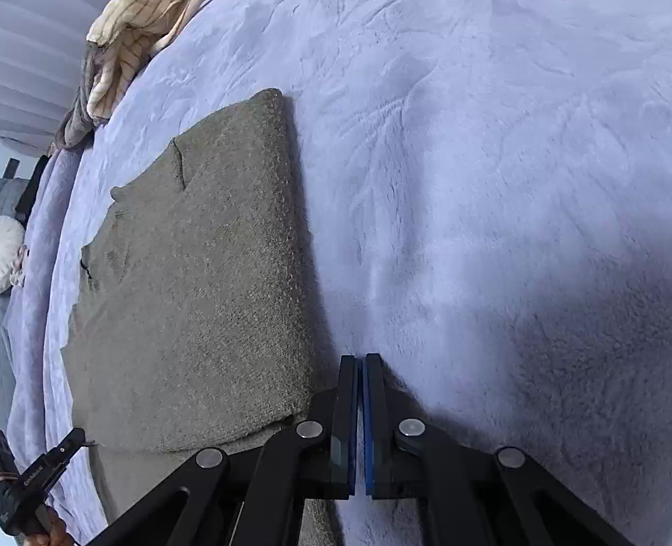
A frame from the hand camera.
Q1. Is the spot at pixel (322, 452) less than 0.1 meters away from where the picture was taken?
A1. yep

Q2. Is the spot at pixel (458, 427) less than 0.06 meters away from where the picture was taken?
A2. nope

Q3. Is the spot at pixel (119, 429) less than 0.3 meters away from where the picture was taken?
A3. yep

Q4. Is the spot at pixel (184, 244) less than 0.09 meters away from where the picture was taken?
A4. nope

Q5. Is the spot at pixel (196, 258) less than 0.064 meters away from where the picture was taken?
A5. nope

